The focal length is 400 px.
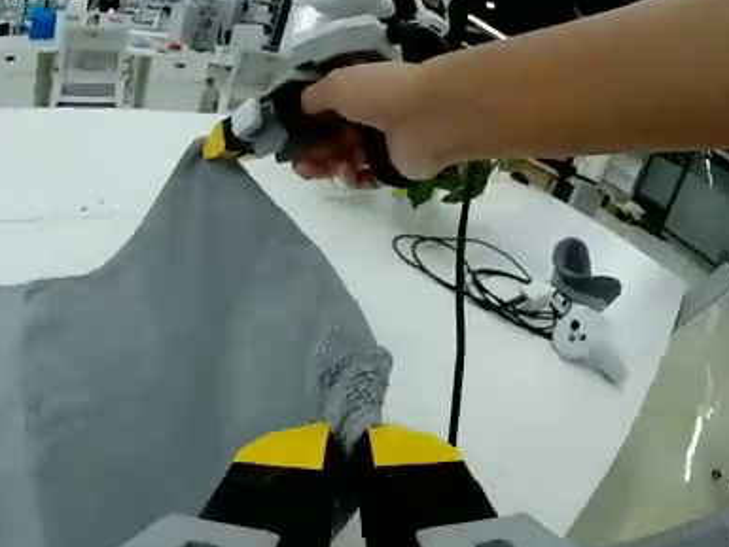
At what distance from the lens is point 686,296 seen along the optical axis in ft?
3.351

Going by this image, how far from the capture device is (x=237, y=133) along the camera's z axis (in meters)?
0.268

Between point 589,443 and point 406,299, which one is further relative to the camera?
point 406,299

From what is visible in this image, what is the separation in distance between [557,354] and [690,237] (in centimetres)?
686.3

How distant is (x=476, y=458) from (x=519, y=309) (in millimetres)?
302

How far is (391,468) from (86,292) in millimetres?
338

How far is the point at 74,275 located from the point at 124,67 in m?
2.399

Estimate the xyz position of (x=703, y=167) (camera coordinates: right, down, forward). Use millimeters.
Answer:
(5610, -1604, 4697)

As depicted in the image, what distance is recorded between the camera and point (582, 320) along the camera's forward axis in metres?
0.506

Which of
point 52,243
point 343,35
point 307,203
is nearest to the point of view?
point 343,35

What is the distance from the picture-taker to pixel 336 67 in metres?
0.243

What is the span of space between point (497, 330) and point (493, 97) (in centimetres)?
40.9

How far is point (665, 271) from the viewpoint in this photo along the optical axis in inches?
49.45

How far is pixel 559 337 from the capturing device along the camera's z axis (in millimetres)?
517

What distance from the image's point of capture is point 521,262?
30.56 inches

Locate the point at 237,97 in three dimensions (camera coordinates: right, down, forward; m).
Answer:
(-0.877, -1.195, 2.480)

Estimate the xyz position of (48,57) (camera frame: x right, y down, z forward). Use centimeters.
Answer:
(-202.3, -131.4, 167.5)

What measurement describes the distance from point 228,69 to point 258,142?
2.661 m

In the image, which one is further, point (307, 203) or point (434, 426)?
point (307, 203)

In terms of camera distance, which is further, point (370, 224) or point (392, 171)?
point (370, 224)

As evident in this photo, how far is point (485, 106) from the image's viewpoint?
170mm

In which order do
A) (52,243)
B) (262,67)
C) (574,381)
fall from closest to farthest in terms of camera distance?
(52,243), (574,381), (262,67)

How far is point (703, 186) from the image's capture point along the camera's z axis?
4.748m
